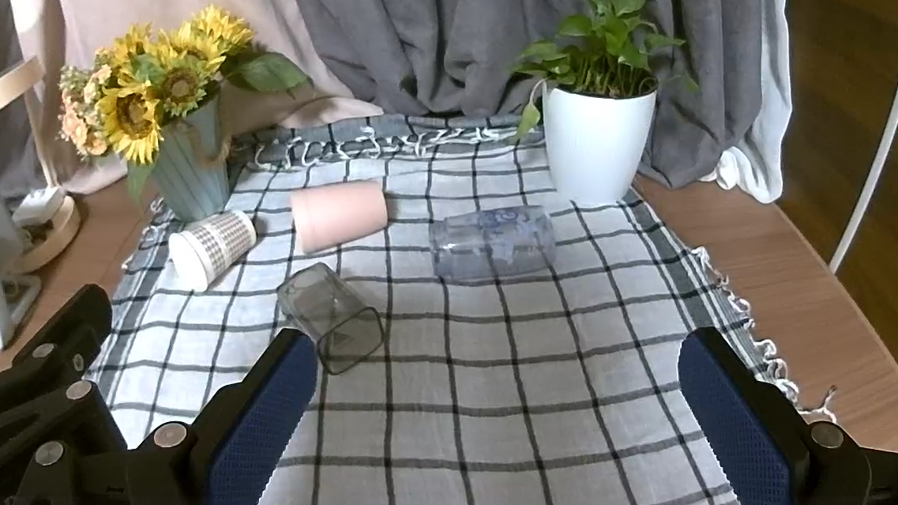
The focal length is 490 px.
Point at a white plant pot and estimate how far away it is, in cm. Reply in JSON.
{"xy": [597, 138], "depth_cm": 55.2}
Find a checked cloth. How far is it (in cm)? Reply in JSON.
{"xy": [518, 452], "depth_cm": 34.4}
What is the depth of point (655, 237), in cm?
55.7
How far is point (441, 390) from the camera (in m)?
0.395
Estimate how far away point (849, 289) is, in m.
0.465
